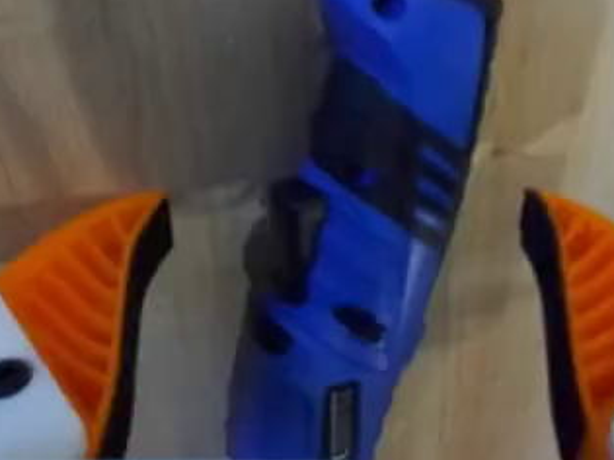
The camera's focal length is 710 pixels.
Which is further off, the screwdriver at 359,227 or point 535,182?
point 535,182
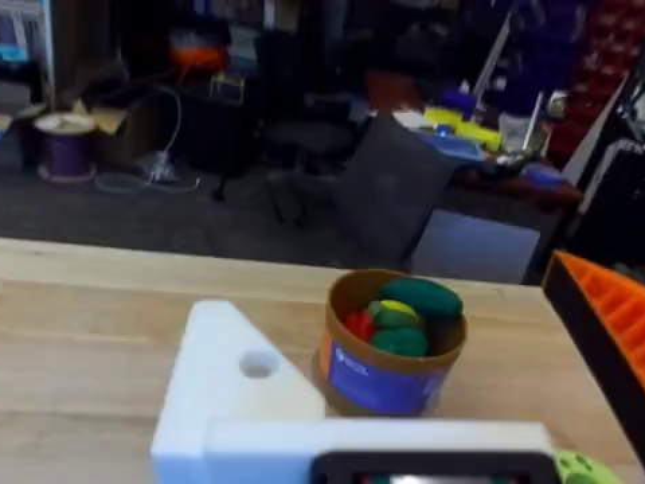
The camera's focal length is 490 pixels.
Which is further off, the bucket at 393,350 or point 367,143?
point 367,143
